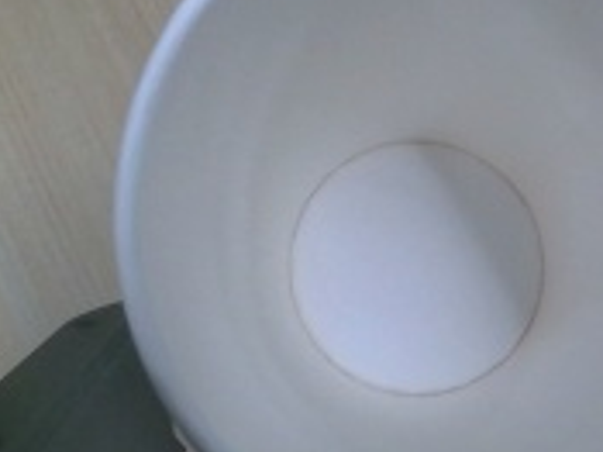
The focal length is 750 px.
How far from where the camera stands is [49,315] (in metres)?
0.174

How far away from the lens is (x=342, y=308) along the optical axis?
168 millimetres

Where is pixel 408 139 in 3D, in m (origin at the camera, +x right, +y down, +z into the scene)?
(0.024, -0.019, 0.168)

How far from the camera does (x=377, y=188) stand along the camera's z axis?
0.563 feet

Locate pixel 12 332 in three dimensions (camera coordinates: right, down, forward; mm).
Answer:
(-63, 24, 174)

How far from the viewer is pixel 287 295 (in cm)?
16.3

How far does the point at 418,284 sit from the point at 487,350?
0.071ft

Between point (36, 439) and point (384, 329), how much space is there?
0.356ft

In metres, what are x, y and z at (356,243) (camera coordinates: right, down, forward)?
(0.013, 0.004, 0.170)

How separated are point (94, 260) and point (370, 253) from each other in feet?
0.203

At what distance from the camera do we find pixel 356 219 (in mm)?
171

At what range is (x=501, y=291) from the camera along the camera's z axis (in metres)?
0.167

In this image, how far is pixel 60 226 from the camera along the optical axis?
177mm

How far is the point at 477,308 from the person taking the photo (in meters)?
0.167

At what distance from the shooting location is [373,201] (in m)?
0.171
